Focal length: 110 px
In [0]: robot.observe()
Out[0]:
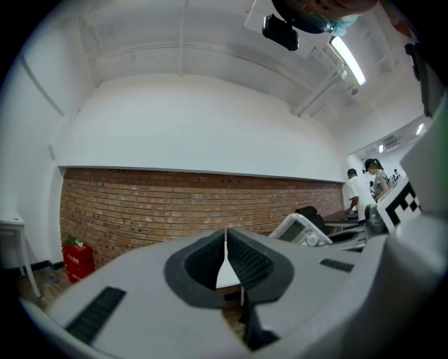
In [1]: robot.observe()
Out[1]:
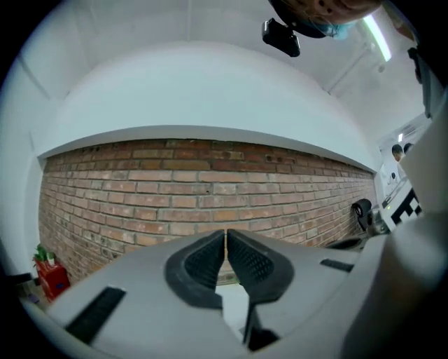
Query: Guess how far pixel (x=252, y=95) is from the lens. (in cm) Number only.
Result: 49.4
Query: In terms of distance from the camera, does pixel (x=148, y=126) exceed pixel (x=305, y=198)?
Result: No.
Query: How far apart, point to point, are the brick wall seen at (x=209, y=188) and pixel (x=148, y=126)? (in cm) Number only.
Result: 37.0
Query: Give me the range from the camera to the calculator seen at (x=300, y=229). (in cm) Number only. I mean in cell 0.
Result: 14.5
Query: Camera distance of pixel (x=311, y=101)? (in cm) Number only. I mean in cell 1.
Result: 68.0
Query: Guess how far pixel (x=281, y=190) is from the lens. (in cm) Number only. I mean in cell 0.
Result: 127.0
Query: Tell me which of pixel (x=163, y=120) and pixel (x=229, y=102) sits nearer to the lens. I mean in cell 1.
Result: pixel (x=163, y=120)
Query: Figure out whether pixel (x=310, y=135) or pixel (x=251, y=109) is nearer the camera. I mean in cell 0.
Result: pixel (x=251, y=109)
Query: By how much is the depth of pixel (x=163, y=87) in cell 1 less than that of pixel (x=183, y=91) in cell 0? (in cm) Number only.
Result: 71.3
